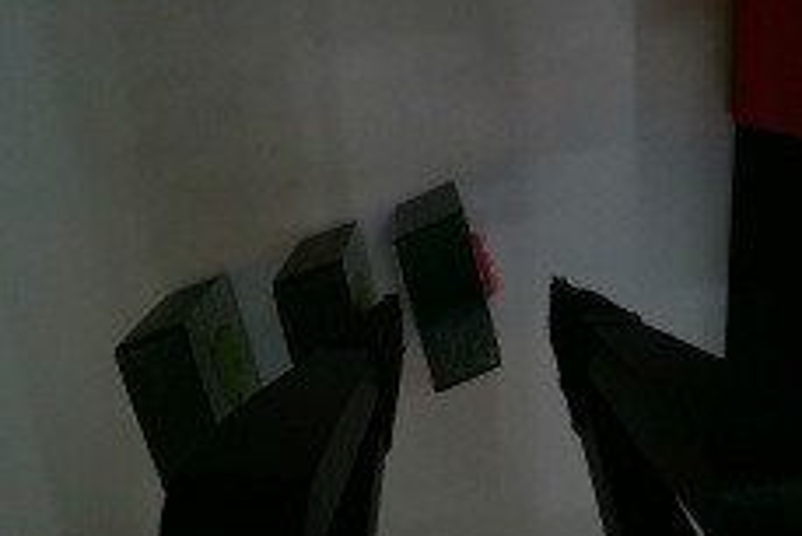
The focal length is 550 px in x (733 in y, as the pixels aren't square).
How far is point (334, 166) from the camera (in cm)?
18.3
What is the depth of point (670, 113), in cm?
18.5
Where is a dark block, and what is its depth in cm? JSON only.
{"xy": [436, 246], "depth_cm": 16.1}
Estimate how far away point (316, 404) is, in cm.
9.0
